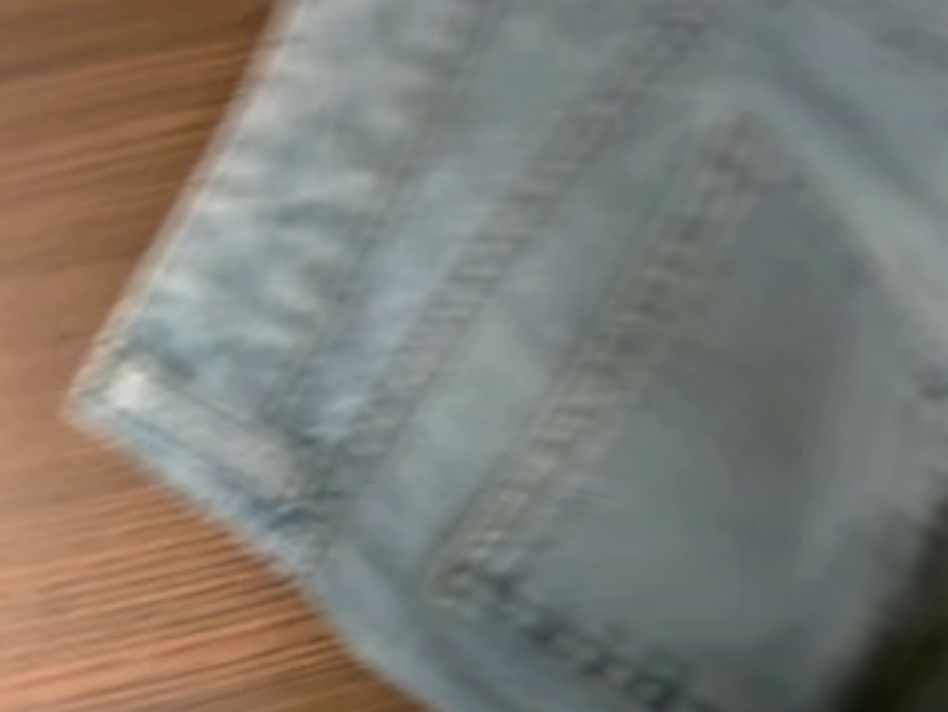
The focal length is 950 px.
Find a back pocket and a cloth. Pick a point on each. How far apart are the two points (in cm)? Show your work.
Back pocket: at (684, 538), depth: about 24.2 cm
Cloth: at (730, 331), depth: about 24.0 cm
Gap across the image: about 5.4 cm
Depth gap = 24.2 - 24.0 = 0.2 cm
Total distance = sqrt(gap across the image^2 + depth gap^2) = sqrt(5.4^2 + 0.2^2) = 5.4 cm
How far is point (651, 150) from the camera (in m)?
0.233
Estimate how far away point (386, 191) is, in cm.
22.2
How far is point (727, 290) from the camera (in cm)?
23.9
